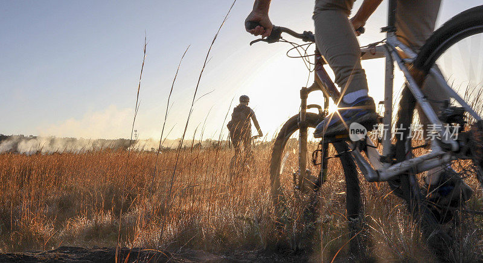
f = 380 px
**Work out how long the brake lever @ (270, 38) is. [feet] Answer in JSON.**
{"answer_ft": 0.6}

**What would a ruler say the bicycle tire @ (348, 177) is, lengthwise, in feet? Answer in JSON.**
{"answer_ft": 2.0}

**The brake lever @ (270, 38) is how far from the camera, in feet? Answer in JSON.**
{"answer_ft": 5.7}

